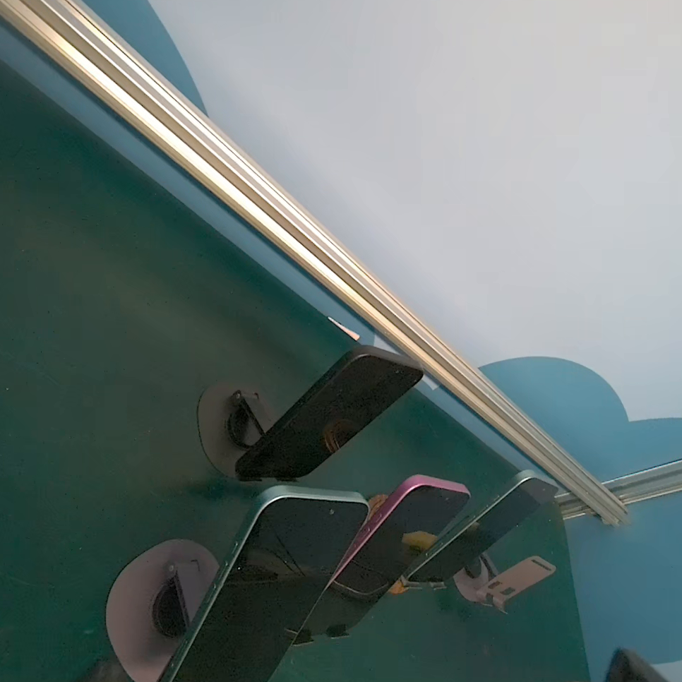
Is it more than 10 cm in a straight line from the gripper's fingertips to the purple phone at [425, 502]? yes
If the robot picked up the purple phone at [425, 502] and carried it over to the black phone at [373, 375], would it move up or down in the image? up
